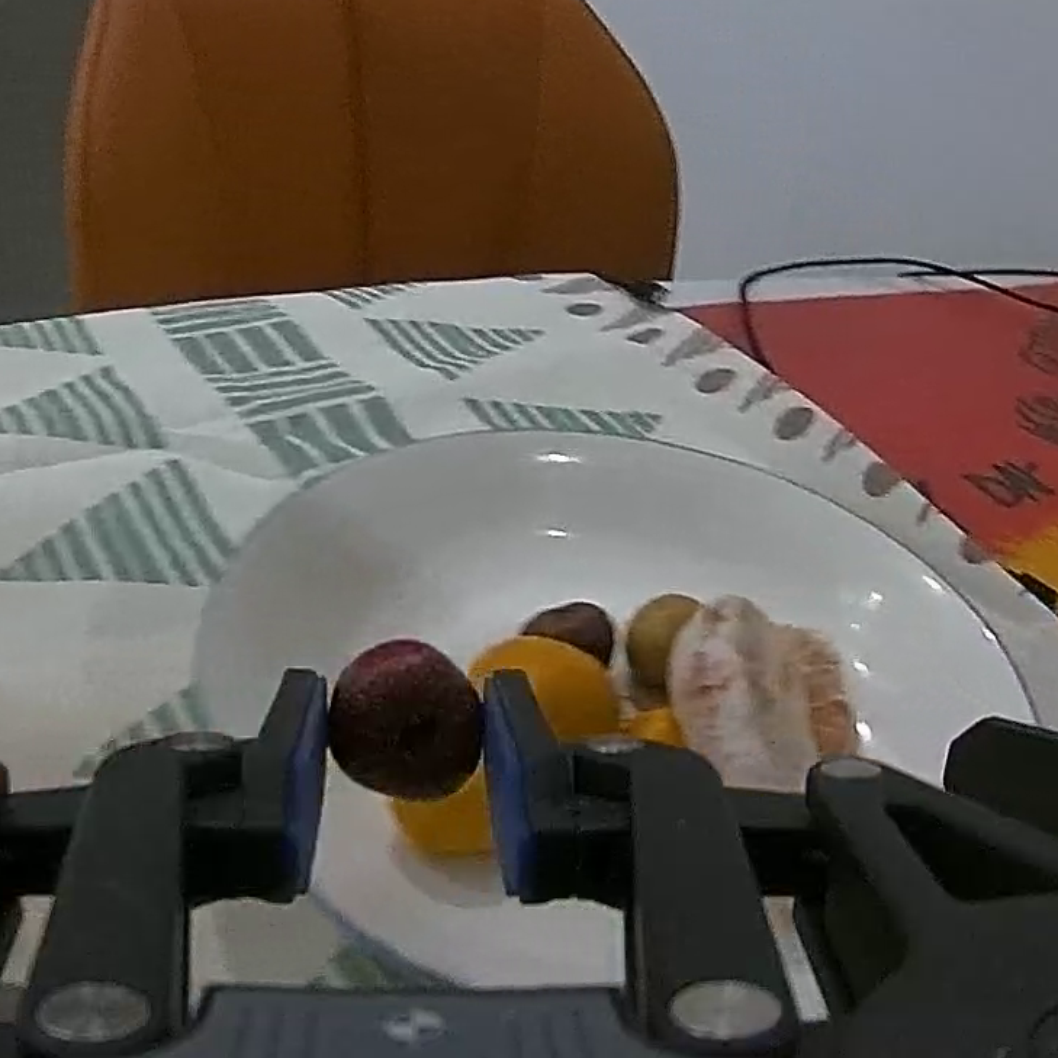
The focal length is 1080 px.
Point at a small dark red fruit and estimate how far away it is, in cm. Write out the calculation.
Position in the image: (408, 717)
Edges: (405, 639), (405, 798)
Span in pixels = 798 - 639 = 159 px
Actual span: about 2.1 cm
Distance from the camera = focal length * actual span / span in pixels = 1080 * 2.1 / 159 = 14.3 cm
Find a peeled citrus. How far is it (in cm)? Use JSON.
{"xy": [569, 678], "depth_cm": 23.6}
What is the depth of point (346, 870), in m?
0.197
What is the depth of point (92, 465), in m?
0.349
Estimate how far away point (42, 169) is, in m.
1.529
